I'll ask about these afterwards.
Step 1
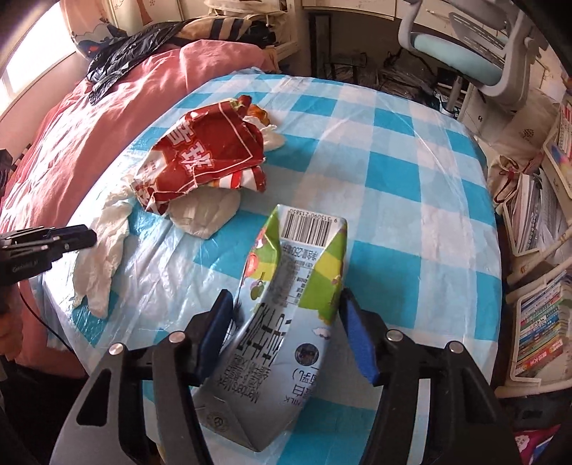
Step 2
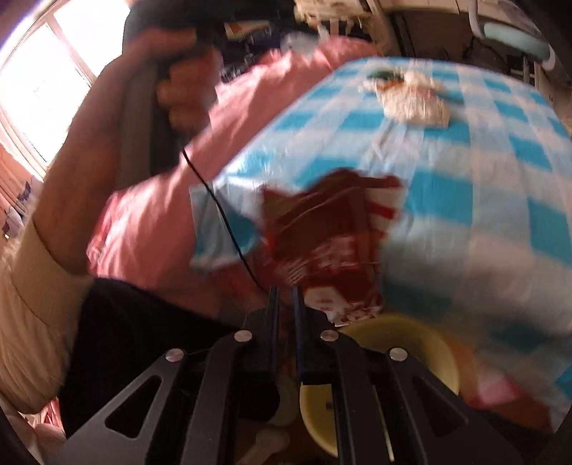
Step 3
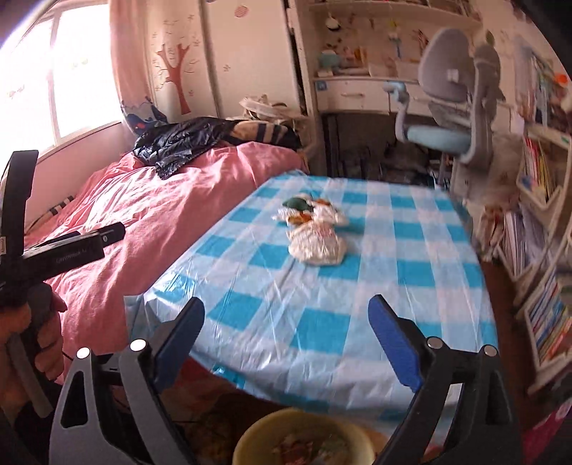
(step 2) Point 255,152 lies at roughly 30 cm from the camera.
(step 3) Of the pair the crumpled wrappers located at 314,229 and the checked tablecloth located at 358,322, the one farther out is the crumpled wrappers.
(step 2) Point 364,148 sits 21 cm from the camera.
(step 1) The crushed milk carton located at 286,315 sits 9 cm from the camera.
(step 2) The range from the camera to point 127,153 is 9 cm.
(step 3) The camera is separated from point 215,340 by 22 cm.
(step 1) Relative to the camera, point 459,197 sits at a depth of 17 cm.
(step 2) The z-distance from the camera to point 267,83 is 38 cm.
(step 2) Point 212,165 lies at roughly 31 cm from the camera.
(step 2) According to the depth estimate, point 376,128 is 22 cm from the camera.
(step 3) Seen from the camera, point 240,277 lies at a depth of 31 cm.
